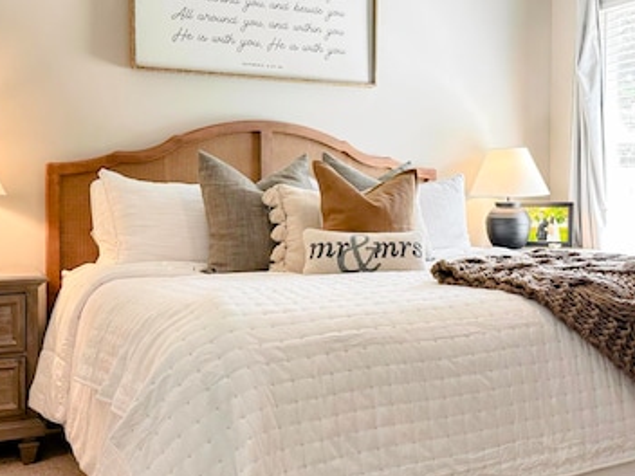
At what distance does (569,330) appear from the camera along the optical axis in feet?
6.58

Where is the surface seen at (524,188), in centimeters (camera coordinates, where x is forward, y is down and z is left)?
(408, -25, -105)

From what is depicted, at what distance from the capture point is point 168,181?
363 cm

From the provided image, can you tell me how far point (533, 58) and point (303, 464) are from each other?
3553 mm

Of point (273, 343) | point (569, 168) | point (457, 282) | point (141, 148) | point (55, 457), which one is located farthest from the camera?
point (569, 168)

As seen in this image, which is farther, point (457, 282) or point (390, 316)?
point (457, 282)

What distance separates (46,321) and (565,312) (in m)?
2.24

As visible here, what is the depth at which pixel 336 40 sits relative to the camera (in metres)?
4.03

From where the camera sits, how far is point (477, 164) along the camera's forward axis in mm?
4451

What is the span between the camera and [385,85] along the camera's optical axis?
165 inches

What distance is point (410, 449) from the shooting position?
177cm

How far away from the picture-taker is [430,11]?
432cm

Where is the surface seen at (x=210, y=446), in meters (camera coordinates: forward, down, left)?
(1.57, 0.40, 0.21)

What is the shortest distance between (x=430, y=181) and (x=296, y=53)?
2.97 ft

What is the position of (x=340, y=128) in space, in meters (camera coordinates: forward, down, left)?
(4.08, -0.54, -0.12)

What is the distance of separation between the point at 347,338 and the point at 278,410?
24 cm

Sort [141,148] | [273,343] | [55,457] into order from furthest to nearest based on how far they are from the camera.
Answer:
[141,148] > [55,457] > [273,343]

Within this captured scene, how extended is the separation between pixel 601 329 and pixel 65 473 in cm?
193

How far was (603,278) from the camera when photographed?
217cm

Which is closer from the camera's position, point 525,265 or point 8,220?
point 525,265

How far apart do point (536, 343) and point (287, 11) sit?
2.45m

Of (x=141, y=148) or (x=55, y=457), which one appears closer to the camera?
(x=55, y=457)

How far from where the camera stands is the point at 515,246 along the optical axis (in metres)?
4.02
